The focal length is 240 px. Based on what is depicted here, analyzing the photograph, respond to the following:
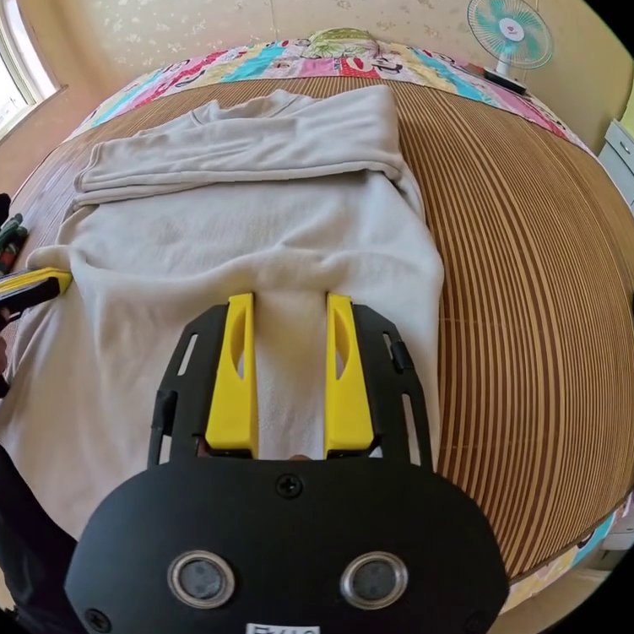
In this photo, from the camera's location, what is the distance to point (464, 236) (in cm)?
19.3

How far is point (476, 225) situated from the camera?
0.199 metres

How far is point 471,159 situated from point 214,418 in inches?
15.40

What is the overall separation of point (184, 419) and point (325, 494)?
46 millimetres

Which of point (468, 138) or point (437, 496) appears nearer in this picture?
point (437, 496)

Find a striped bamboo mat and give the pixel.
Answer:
(542, 295)

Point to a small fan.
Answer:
[510, 29]

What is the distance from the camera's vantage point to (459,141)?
26.5 cm

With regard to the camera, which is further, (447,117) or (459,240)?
(447,117)

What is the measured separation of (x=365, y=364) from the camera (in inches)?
3.43

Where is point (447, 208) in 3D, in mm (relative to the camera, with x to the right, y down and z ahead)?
(134, -105, 206)

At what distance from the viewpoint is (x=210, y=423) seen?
0.063 metres

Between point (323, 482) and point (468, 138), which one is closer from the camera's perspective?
point (323, 482)

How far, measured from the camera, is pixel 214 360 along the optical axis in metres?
0.081

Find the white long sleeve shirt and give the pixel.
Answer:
[246, 228]

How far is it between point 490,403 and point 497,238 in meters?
0.158

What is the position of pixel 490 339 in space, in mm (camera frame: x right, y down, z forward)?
(132, 19, 155)

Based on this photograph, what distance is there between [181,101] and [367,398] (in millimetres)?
694

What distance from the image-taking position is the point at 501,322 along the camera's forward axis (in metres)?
0.160

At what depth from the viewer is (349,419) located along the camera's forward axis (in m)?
0.070
